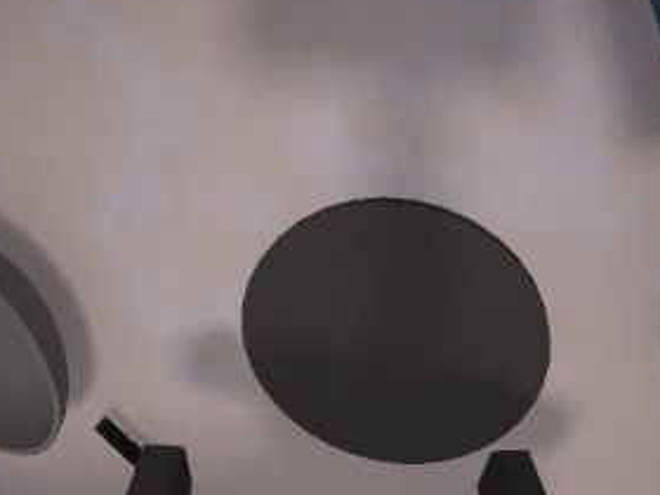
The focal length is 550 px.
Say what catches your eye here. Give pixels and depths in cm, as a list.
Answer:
- coaster [397,331]: 14.7 cm

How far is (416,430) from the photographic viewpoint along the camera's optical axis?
0.16m

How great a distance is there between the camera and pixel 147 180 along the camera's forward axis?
150 millimetres

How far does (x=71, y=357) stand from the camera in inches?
7.50

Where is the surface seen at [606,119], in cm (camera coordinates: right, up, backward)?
(6.2, 3.2, -11.4)

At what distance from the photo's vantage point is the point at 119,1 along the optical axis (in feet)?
0.42

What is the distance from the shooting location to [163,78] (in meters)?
0.14

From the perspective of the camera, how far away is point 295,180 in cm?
14.0

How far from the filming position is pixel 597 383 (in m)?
0.14

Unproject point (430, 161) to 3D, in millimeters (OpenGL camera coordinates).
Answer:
(24, 21, -129)

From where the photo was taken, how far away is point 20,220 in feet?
0.55
